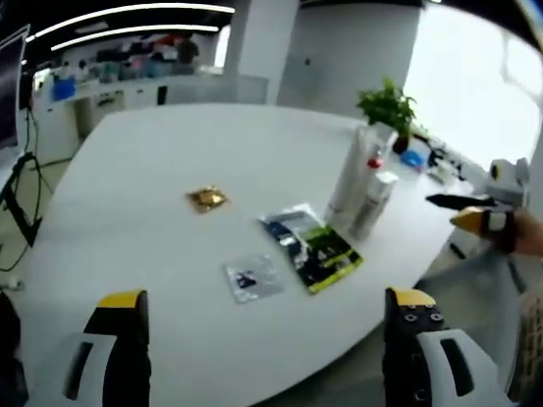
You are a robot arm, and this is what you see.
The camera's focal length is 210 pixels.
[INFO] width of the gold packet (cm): 6
